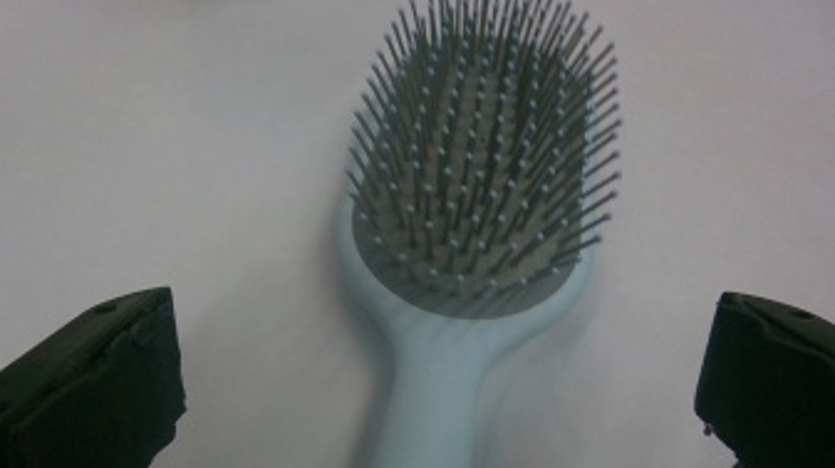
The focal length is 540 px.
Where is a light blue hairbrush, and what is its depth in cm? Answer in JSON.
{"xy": [481, 174], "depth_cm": 13.5}
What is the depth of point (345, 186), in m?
0.174
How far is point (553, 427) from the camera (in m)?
0.139
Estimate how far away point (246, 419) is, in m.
0.139
